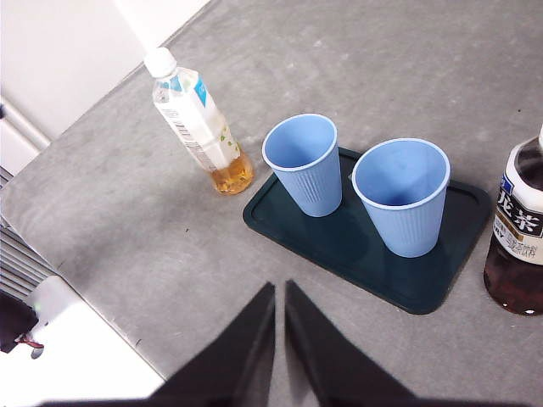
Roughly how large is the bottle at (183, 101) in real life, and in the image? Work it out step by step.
Physical span ~ 21.1 cm
Edge pixels: (153, 50), (237, 192)
Apparent span = sqrt((237 - 153)**2 + (192 - 50)**2) = 165 px
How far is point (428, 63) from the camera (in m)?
0.578
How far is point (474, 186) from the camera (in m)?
0.425
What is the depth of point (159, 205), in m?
0.587
